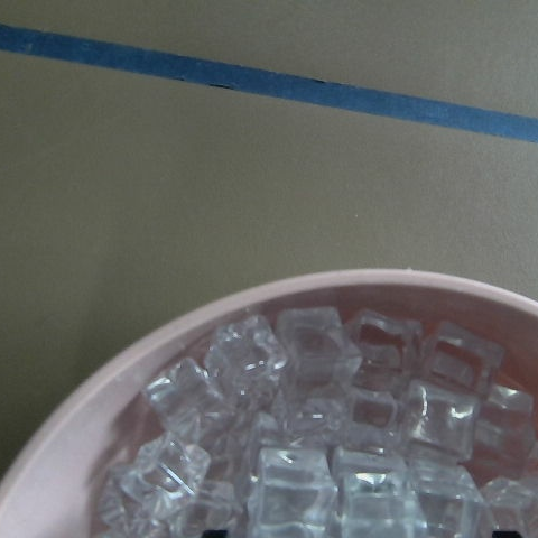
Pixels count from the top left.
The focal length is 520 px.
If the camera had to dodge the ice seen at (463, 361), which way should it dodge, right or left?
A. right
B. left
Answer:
B. left
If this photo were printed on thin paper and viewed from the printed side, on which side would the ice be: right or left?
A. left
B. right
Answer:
B. right
